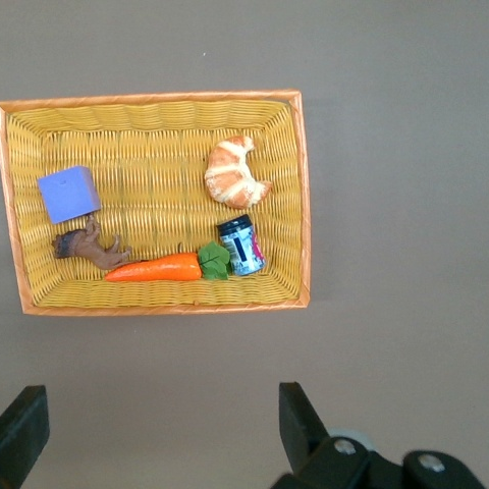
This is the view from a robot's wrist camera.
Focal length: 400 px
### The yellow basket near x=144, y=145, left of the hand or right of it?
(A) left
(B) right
(A)

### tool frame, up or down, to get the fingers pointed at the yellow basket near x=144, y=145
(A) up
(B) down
(A)

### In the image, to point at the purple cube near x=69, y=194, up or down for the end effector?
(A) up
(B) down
(A)

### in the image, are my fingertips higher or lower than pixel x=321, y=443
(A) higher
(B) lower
(A)

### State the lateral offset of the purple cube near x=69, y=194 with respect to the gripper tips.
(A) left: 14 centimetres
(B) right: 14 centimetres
(A)

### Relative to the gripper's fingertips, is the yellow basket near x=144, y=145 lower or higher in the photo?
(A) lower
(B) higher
(B)

